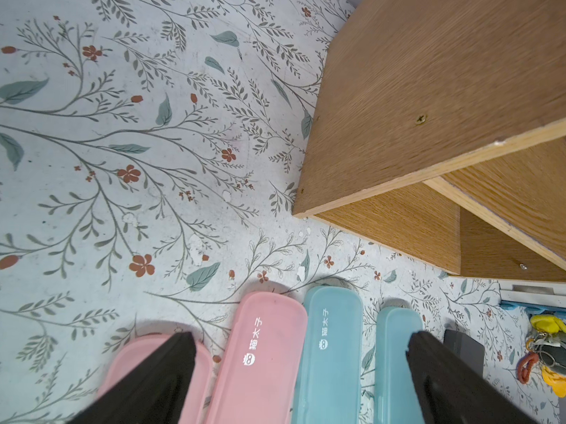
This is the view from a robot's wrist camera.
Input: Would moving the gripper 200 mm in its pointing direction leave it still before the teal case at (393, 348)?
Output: no
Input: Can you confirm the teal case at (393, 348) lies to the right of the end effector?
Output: yes
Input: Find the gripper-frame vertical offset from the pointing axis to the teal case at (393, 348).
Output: down: 199 mm
